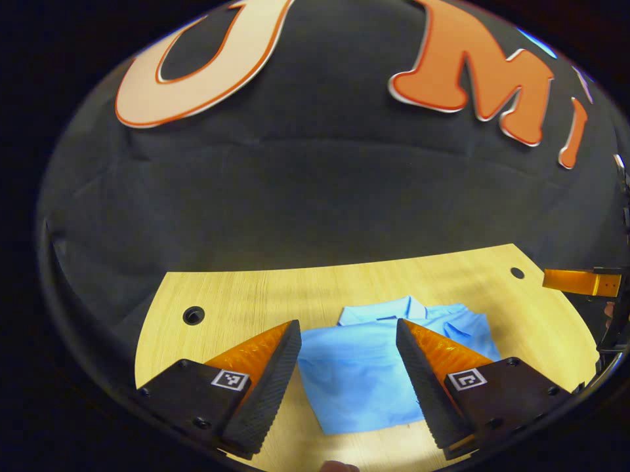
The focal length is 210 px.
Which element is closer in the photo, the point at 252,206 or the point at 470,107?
the point at 470,107

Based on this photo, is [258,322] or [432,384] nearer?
[432,384]

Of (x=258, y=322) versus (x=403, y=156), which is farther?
(x=258, y=322)

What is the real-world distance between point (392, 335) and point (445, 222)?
0.289 meters

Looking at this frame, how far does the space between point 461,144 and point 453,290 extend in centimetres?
35.7

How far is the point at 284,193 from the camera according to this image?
0.334 metres

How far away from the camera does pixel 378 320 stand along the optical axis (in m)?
0.351

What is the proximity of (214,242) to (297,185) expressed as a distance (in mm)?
233

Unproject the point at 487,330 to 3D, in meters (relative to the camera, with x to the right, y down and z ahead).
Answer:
(0.335, 0.220, 0.272)

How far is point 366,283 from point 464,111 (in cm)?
42.9

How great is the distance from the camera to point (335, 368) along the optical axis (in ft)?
0.886

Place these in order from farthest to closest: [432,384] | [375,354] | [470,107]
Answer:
[375,354], [470,107], [432,384]

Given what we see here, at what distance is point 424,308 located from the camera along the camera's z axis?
0.354m

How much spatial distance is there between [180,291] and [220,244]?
0.193 m

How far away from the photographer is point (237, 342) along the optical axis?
0.326 meters

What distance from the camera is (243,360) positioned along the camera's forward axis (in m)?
0.092

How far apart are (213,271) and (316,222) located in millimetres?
319

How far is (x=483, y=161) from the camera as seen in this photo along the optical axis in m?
0.258

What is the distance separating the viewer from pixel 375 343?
304mm

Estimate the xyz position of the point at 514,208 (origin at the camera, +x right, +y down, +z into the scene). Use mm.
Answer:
(485, -85, 339)

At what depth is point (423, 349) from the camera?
9.3 centimetres

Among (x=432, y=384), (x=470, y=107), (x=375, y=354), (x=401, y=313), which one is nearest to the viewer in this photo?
(x=432, y=384)

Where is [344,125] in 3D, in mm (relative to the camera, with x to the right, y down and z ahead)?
(34, -171, 247)
